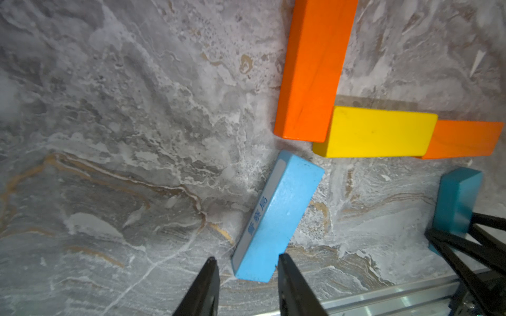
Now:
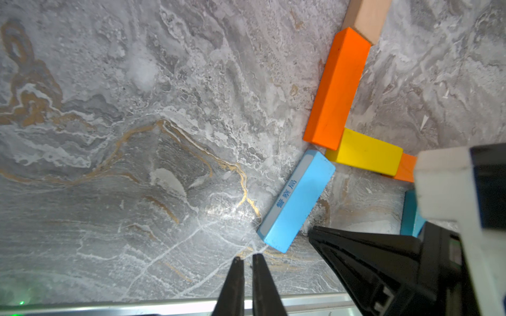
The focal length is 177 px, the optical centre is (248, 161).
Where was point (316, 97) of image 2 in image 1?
[285, 67]
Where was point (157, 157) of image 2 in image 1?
[66, 202]
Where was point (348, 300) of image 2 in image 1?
[364, 299]
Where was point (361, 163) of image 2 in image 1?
[367, 151]
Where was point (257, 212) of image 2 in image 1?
[226, 235]
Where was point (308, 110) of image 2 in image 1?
[276, 88]
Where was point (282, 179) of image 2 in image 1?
[253, 191]
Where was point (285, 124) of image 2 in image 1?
[241, 118]
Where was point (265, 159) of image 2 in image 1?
[221, 171]
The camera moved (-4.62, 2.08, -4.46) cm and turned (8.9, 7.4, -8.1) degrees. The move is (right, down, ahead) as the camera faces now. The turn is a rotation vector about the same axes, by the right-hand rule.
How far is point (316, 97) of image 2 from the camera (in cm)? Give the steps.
In image 1: (285, 67)
Lens distortion: small, but non-square pixels can throw off triangulation
Depth ≈ 15.2 cm
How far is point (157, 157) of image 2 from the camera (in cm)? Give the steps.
In image 1: (66, 202)
Lens distortion: small
Without the rotation = (66, 202) rotated by (-8.9, -7.4, 8.1) degrees = (-6, 208)
Shift in x = -6 − 157 = -163 px
Pixels from centre = -6 − 248 = -254 px
Depth = (focal length × move right − pixels from centre × move ahead) / shift = (177 × (-4.62) − (-254) × (-4.46)) / (-163) = (-817.74 − 1132.84) / (-163) = -1950.58 / (-163) = 12.0 cm
